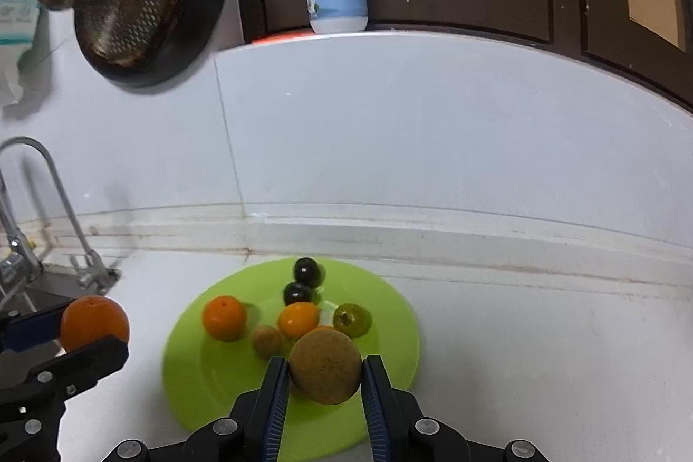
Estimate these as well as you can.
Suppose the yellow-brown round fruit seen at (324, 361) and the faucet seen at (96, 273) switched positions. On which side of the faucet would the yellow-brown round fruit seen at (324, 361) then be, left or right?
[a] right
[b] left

[b]

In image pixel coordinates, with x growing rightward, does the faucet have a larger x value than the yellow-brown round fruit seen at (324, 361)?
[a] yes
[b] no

[b]

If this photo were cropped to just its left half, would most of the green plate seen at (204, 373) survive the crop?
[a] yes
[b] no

[a]

